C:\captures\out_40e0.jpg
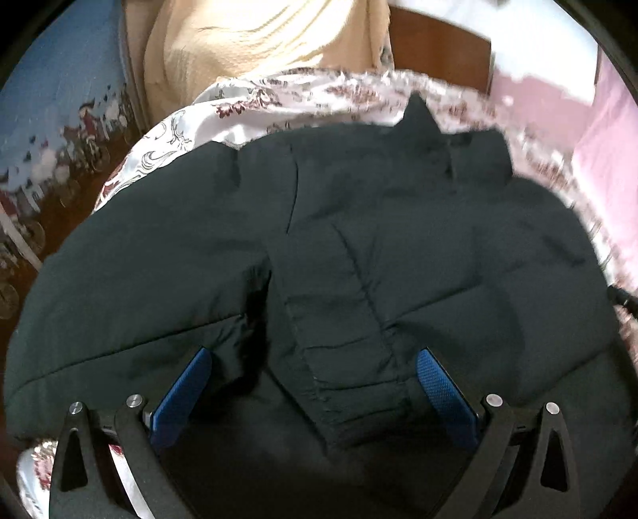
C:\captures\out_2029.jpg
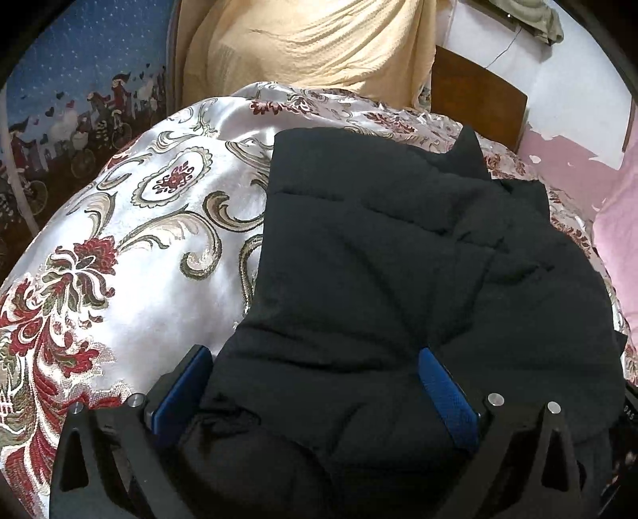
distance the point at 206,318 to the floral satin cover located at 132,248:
6.6 centimetres.
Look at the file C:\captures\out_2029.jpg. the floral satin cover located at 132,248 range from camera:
11.1 centimetres.
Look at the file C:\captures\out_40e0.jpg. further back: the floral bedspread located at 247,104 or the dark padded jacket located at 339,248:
The floral bedspread.
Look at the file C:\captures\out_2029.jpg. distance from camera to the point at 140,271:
10.3 centimetres.
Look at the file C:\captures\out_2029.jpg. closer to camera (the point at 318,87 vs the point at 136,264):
The point at 136,264.
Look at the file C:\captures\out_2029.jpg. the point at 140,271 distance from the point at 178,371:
6.0 centimetres.
